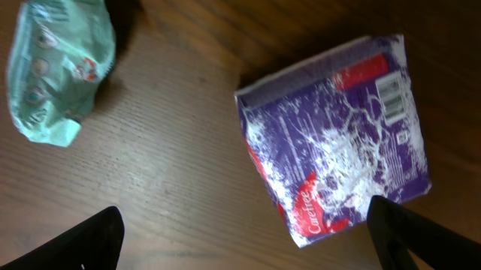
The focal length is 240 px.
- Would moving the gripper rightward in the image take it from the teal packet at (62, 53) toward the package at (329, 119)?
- Yes
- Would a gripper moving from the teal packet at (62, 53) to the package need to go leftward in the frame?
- No
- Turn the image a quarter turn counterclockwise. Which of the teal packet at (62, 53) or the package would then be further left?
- The teal packet
